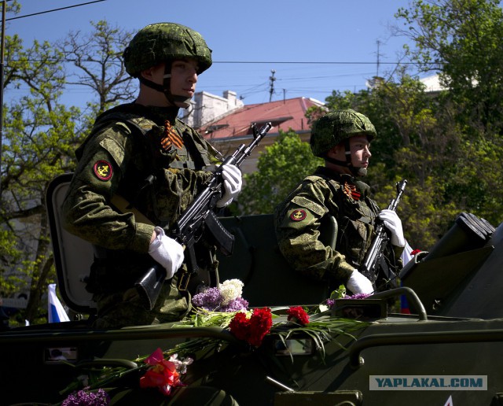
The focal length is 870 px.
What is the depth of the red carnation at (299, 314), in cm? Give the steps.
Opposite edges: (287, 317), (309, 317)
Physical span ~ 9.1 cm
Span in the image = 309 - 287 = 22 px
Depth = focal length * physical span / span in the image = 870 * 9.1 / 22 = 359.9 cm
